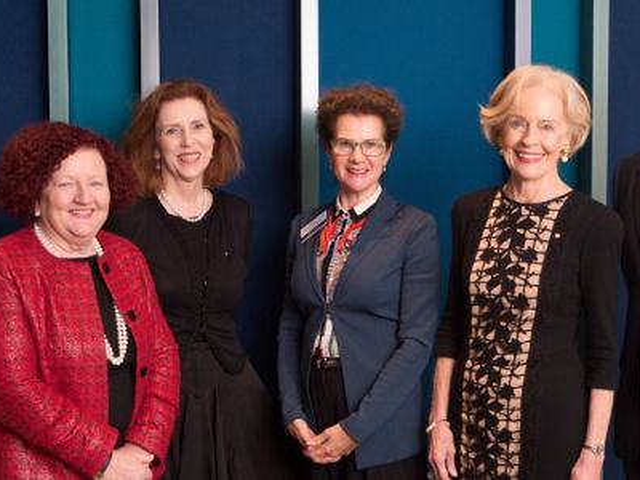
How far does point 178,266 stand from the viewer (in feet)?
7.98

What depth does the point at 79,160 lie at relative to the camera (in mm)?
2115

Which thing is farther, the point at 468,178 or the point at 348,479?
the point at 468,178

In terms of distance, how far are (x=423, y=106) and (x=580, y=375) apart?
1.28 m

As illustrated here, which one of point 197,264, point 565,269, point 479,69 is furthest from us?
point 479,69

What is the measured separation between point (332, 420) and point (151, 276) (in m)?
0.62

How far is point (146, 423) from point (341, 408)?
52 cm

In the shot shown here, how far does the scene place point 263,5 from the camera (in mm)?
2966

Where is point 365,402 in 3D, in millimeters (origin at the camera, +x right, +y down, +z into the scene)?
(121, 429, 2298)

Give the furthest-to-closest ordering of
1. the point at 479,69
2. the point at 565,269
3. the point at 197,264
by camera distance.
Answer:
1. the point at 479,69
2. the point at 197,264
3. the point at 565,269

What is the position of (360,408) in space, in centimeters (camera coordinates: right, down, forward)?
(11, 44, 229)

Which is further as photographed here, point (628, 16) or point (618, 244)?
point (628, 16)

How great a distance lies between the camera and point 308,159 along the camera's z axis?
294 cm

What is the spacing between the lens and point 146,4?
2861 millimetres

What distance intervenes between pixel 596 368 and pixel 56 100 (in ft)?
6.08

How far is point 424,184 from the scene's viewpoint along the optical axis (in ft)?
10.1

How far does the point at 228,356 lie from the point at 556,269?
96 cm

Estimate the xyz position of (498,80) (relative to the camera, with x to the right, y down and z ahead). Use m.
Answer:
(0.64, -0.57, 3.09)

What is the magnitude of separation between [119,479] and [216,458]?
42 centimetres

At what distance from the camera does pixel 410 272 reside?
238 cm

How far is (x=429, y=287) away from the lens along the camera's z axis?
240cm

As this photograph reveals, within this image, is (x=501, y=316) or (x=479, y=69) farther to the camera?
(x=479, y=69)

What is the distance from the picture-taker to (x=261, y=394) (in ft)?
8.42
